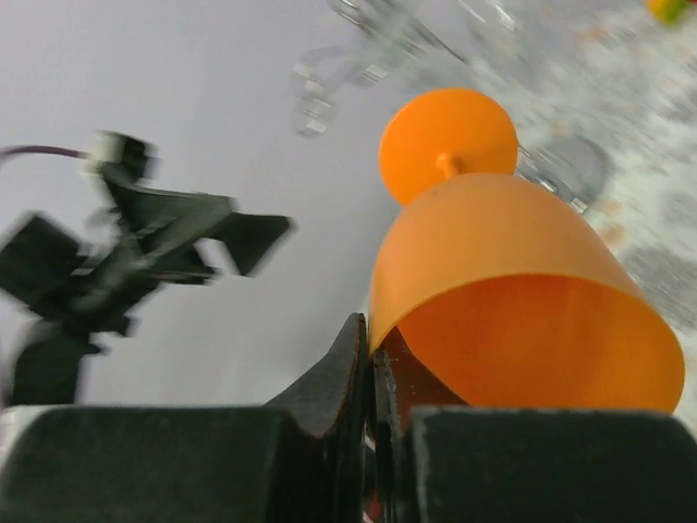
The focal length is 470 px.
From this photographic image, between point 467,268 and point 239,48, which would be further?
point 239,48

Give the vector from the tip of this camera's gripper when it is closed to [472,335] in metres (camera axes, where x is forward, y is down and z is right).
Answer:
(0.023, 0.007, 0.038)

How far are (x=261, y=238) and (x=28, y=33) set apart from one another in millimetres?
508

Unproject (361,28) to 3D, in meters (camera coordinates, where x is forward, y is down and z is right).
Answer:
(0.495, -0.244, 0.014)

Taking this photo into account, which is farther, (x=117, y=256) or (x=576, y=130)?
(x=576, y=130)

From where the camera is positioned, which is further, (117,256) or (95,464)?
(117,256)

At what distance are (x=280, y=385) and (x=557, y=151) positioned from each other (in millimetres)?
646

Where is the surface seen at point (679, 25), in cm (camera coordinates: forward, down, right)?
(56.2, -29.4, 41.2)

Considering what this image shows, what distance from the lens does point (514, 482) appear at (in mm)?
30

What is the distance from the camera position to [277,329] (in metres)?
0.905

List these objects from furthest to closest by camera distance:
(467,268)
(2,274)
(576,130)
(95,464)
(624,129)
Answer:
(576,130) → (624,129) → (2,274) → (467,268) → (95,464)

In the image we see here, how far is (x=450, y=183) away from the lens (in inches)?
5.82

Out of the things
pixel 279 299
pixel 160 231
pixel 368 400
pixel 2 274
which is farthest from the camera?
pixel 279 299

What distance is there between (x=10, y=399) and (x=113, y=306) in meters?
0.117

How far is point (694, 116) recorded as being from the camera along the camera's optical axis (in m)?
0.497

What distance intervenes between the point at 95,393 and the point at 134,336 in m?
0.108

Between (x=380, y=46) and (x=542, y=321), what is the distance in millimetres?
282

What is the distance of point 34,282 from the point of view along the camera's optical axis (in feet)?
1.342

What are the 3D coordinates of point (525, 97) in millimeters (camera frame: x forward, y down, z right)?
(740, -262, 284)

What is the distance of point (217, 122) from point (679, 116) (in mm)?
662

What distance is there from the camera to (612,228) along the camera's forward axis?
522 mm

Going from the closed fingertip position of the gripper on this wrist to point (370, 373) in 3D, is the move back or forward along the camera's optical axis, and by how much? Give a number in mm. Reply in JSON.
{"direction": "back", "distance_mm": 48}

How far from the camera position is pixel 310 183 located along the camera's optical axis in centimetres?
89.3

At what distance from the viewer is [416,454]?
32mm

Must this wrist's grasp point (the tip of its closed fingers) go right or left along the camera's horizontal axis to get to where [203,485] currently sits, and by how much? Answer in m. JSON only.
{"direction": "left", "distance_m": 0.017}

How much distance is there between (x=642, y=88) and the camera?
56.6 cm

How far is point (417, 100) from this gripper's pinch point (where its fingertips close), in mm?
138
